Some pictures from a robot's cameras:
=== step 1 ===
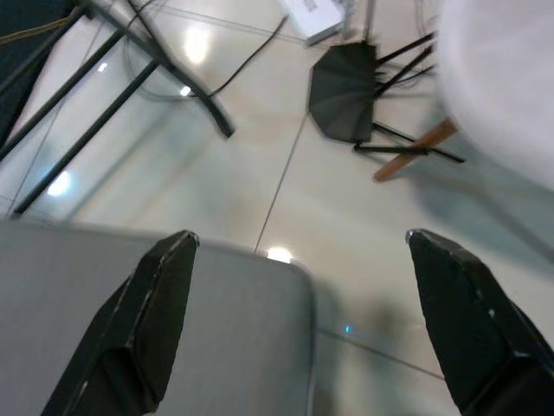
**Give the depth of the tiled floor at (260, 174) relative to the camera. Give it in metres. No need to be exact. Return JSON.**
{"result_m": 0.82}

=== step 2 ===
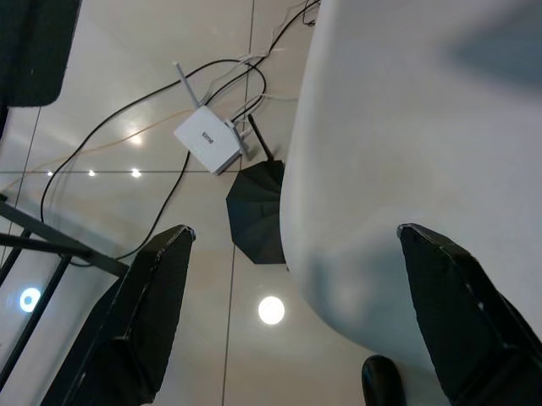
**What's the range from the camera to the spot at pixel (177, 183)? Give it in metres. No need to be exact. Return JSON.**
{"result_m": 0.85}

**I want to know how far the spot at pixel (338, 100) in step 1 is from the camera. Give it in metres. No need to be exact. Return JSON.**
{"result_m": 0.81}

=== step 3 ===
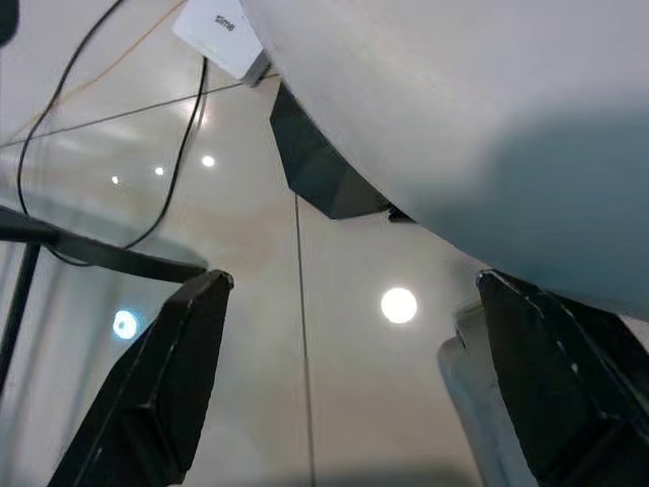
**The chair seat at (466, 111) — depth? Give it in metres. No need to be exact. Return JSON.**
{"result_m": 0.08}

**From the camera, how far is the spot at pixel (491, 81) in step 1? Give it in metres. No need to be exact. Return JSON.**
{"result_m": 0.35}

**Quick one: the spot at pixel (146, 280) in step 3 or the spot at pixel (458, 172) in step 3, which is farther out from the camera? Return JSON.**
{"result": "spot at pixel (146, 280) in step 3"}

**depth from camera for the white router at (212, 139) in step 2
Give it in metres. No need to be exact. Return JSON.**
{"result_m": 0.83}

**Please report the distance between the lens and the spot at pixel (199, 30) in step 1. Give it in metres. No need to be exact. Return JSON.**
{"result_m": 0.91}

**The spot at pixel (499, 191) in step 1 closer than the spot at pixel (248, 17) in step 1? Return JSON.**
{"result": true}

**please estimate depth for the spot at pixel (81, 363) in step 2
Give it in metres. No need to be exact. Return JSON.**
{"result_m": 0.06}

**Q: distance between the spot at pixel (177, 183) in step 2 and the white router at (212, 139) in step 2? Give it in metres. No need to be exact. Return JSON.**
{"result_m": 0.13}

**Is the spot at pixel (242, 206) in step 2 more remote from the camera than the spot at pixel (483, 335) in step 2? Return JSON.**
{"result": true}

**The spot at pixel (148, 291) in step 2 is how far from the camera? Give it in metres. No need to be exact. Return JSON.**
{"result_m": 0.07}

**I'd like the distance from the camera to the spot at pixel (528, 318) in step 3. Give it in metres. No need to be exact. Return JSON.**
{"result_m": 0.08}

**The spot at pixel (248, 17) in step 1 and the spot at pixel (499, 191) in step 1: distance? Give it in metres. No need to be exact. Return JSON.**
{"result_m": 0.72}

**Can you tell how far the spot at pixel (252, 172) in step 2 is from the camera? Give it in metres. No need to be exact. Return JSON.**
{"result_m": 0.81}

